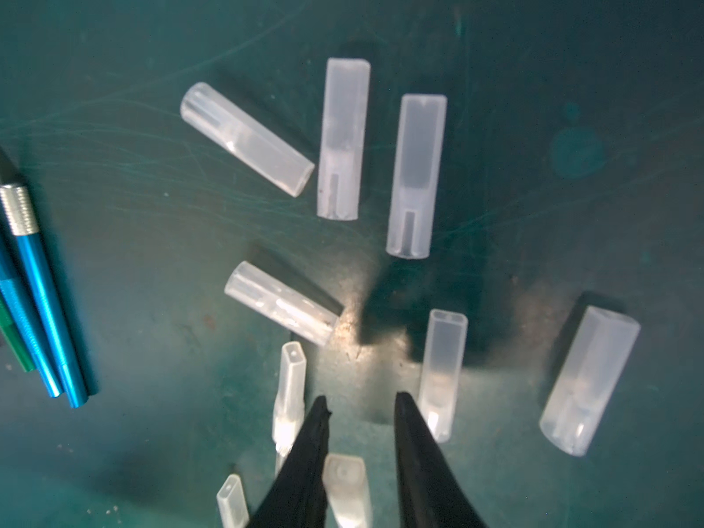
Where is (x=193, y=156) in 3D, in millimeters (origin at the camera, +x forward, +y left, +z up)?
(103, 56, 35)

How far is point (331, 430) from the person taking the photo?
0.131 meters

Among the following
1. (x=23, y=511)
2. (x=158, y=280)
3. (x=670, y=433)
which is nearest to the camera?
(x=670, y=433)

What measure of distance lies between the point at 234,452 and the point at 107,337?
8.3cm

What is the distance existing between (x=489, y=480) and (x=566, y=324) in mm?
68

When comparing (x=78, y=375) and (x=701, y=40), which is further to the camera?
(x=78, y=375)

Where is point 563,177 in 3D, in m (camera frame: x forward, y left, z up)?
(0.077, -0.056, 0.021)

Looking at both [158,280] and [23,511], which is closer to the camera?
[158,280]

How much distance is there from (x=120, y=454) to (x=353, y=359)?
0.171 metres

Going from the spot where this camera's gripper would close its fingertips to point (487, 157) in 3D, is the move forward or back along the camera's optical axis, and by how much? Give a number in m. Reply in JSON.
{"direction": "back", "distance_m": 0.018}

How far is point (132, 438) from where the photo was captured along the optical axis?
175mm

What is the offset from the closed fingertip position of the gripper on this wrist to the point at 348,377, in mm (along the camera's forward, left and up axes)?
(21, 3, 4)

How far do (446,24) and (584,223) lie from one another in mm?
61

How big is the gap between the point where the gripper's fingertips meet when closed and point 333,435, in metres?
0.042

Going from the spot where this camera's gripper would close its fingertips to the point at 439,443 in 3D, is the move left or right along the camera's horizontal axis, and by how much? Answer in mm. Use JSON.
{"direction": "right", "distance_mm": 32}

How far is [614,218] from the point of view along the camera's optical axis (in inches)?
3.02

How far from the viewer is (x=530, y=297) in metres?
0.090

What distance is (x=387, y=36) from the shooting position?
0.249 feet

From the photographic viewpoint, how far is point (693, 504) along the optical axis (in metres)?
0.099

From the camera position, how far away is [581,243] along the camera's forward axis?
81mm

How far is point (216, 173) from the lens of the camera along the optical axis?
103mm

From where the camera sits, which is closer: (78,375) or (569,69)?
(569,69)

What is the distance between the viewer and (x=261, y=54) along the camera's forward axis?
86mm

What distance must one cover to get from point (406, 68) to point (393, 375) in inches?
3.71

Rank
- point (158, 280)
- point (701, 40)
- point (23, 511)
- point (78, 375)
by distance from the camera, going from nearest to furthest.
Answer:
point (701, 40) < point (158, 280) < point (78, 375) < point (23, 511)

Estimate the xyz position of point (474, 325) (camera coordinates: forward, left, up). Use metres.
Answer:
(0.098, -0.040, -0.019)

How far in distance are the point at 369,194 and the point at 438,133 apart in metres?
0.026
